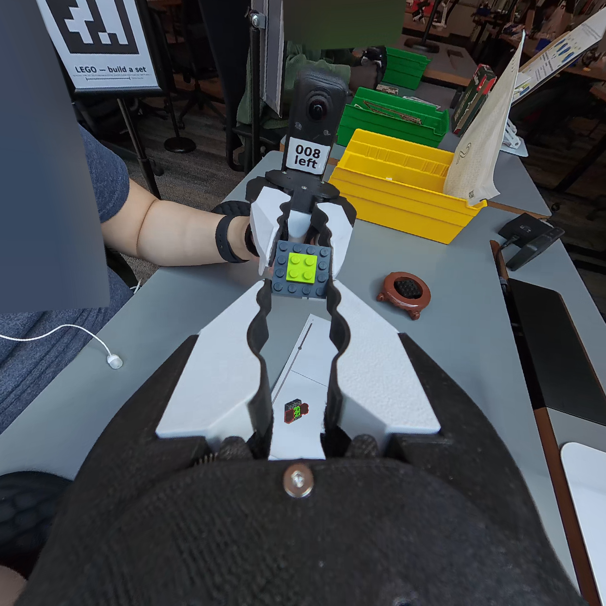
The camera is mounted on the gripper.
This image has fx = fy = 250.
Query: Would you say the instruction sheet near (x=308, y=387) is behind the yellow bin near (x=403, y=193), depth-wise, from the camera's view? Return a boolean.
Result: False
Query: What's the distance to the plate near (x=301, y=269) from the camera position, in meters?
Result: 0.14 m
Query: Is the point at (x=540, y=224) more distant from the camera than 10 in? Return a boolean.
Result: True
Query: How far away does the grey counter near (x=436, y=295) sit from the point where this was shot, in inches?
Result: 18 in
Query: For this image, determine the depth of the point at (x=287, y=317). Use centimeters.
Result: 38 cm
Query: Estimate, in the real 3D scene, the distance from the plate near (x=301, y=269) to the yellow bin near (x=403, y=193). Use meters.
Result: 0.43 m
